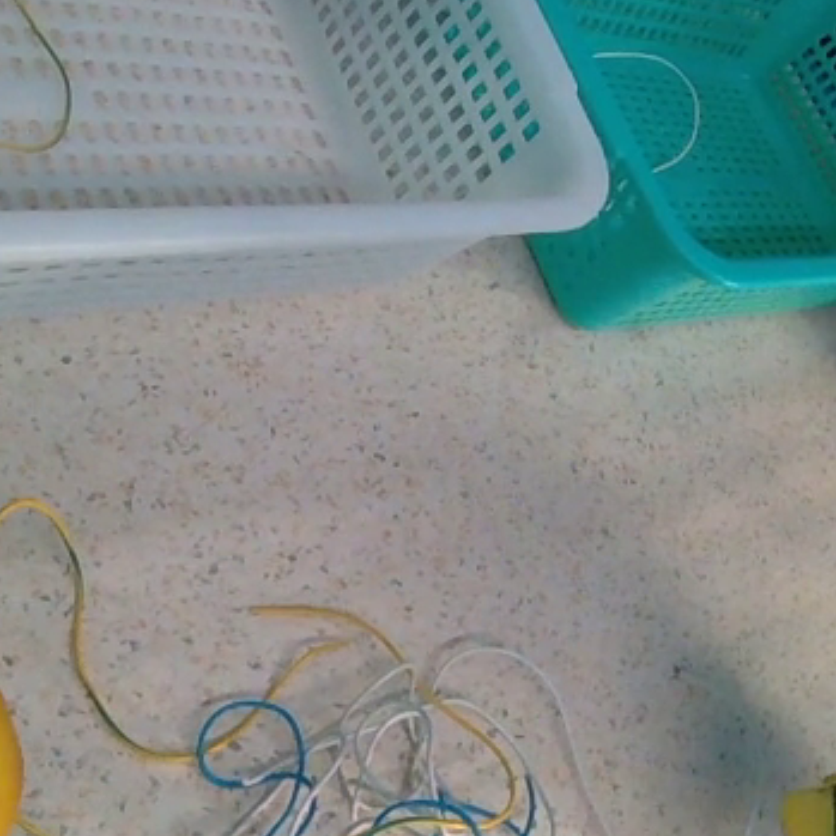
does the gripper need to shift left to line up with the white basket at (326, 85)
yes
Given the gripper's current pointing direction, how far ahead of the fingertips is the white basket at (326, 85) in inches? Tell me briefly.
15 inches in the pointing direction.
